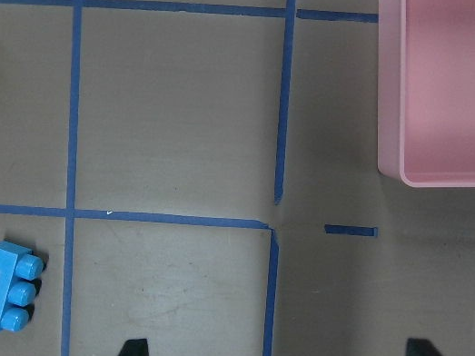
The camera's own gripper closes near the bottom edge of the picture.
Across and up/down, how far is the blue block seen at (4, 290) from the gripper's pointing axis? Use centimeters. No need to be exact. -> The in-plane displacement from the gripper axis to the blue block seen at (4, 290) amounts to 28 centimeters left and 8 centimeters down.
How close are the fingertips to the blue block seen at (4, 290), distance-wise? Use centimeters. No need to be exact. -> The fingertips are 42 centimeters from the blue block seen at (4, 290).
